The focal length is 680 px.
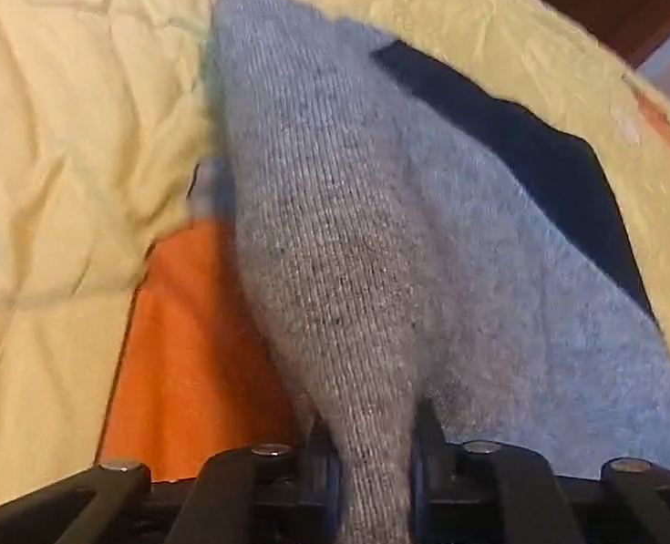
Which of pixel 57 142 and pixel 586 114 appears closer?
pixel 57 142

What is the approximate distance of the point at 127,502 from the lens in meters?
0.087

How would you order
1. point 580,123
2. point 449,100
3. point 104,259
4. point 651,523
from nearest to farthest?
point 651,523
point 104,259
point 449,100
point 580,123

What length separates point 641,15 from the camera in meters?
2.322

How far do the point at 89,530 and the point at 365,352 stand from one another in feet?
0.247

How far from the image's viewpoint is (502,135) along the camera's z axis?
1.016 ft

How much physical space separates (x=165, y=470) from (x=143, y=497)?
7.4 cm

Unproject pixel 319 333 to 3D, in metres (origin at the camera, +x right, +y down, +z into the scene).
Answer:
(-0.003, 0.013, 0.145)

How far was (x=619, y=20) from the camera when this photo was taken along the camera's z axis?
234.7 centimetres

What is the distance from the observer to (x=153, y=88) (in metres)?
0.244

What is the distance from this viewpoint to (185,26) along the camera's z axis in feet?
0.924

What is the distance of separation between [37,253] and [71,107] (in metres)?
0.062

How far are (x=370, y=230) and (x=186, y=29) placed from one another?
0.169 metres

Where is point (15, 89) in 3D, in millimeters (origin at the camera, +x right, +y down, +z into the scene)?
(-106, -59, 202)

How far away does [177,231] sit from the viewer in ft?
0.691

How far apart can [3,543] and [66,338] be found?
0.100 metres

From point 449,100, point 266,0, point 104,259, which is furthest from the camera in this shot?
point 449,100

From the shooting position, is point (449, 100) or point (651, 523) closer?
point (651, 523)

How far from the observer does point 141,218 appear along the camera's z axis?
0.675 feet

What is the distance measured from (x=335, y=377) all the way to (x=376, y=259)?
3.4cm

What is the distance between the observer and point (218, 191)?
228mm

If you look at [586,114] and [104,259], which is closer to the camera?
[104,259]

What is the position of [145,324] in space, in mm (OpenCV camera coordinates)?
(-53, 15, 184)
